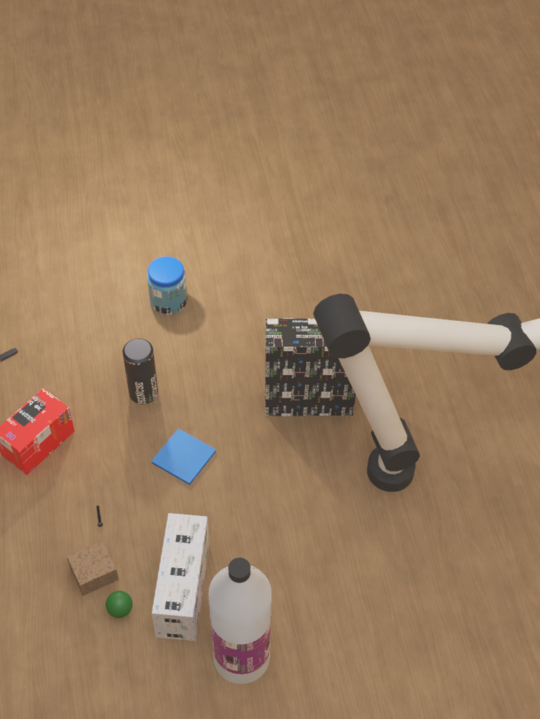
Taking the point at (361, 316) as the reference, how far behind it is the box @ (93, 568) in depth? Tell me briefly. About 0.24m.
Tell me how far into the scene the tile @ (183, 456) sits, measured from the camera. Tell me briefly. Its depth is about 2.00m.
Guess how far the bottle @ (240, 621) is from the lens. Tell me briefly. About 1.58m from the camera.
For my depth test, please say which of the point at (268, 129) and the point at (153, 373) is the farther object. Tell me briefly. The point at (268, 129), I'd say.
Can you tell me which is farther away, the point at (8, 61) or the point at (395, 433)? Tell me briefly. Looks like the point at (8, 61).
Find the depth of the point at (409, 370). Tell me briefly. Somewhere near 2.12m.
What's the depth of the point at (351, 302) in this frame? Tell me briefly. I'd say 1.59m.
